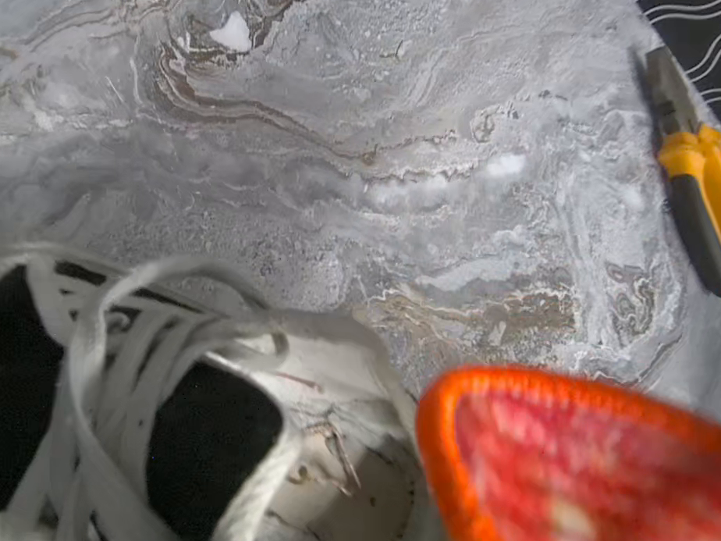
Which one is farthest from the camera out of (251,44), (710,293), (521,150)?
(710,293)

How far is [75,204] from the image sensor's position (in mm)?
189

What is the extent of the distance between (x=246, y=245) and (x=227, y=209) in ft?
0.06

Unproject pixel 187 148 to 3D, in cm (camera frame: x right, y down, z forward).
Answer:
(-7.8, -5.1, 22.2)

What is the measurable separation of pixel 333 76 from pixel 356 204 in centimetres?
6.4

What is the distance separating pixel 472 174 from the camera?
0.32 metres

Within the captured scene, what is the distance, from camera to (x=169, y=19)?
227 millimetres

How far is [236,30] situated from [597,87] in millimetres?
263

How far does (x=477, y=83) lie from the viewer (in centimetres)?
33.9

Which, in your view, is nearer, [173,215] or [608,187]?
[173,215]

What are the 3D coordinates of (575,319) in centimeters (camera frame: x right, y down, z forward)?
(11.9, 2.7, 35.2)

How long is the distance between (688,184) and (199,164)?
1.117 feet

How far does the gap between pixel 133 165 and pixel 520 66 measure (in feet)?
0.85

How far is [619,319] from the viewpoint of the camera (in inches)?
14.79

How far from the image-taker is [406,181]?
11.58 inches

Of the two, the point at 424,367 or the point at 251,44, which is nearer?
the point at 251,44

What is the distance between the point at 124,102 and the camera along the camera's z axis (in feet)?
0.68

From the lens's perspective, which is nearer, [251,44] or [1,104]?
[1,104]

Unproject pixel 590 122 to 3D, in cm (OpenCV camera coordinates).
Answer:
(14.1, -9.0, 39.4)

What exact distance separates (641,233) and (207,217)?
0.30 m

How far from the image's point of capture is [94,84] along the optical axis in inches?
7.92

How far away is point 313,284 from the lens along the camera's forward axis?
9.79 inches

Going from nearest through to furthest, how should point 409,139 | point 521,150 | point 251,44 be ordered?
point 251,44, point 409,139, point 521,150
